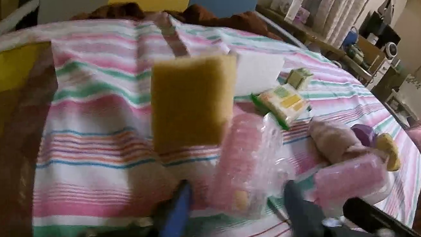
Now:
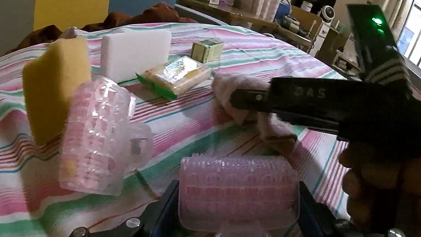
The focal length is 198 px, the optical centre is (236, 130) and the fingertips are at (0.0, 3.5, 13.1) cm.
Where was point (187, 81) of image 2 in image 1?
[294, 113]
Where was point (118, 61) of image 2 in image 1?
[241, 78]
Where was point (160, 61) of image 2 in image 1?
[270, 85]
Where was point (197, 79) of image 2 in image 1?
[300, 111]
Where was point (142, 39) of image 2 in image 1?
[264, 61]
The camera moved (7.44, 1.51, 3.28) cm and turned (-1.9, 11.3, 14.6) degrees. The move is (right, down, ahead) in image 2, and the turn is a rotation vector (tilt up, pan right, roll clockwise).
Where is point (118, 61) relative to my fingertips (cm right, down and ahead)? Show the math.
Match in image 1: (241, 78)
Lens distortion: too large to triangulate
Depth ≈ 17.6 cm
Right of the camera ≈ -12.8 cm
Down from the camera ≈ -7.5 cm
Offset = (right, down, depth) - fingertips = (-12.8, -7.5, 17.6) - (0.0, 3.5, 13.1) = (-12.8, -11.0, 4.5) cm
If I closed now, would that point be between the fingertips? no
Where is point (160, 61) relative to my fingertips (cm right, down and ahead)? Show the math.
Match in image 1: (270, 85)
Lens distortion: too large to triangulate
Depth ≈ 23.3 cm
Right of the camera ≈ -9.9 cm
Down from the camera ≈ -9.0 cm
Offset = (right, down, depth) - fingertips = (-9.9, -9.0, 23.3) - (0.0, 3.5, 13.1) = (-9.9, -12.5, 10.2) cm
If I closed now, would that point be between the fingertips? no
